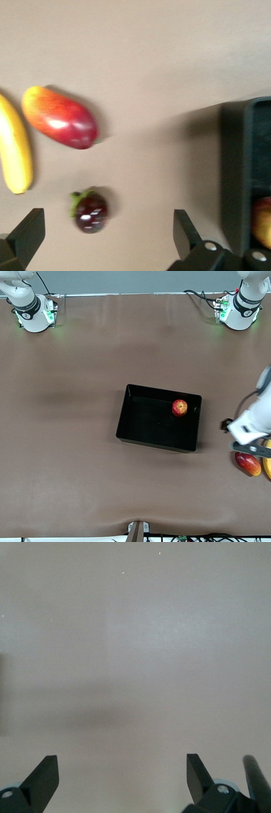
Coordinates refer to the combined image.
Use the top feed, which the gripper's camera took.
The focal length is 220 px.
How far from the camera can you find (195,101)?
0.341 metres

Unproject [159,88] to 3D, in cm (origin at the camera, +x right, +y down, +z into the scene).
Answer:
(3.6, -7.1, 33.7)

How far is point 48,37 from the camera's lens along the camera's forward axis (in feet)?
1.053

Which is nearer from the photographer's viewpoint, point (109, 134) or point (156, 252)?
point (109, 134)

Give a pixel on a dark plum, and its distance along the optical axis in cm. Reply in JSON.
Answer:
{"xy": [89, 211], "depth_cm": 32.0}

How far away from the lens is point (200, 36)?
0.323 meters

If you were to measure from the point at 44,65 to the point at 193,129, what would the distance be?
251 millimetres

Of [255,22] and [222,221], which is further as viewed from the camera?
[222,221]

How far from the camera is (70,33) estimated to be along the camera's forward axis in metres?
0.320

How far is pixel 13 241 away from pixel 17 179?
0.826ft

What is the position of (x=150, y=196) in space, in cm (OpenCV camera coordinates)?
(2.4, 10.2, 37.0)

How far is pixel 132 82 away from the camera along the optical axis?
33.4 centimetres

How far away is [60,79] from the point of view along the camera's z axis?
0.333m

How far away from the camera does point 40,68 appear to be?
33.0cm

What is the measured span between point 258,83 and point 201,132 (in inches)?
4.34

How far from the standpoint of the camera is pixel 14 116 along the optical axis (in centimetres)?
32.6

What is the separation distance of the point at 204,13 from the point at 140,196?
296 mm
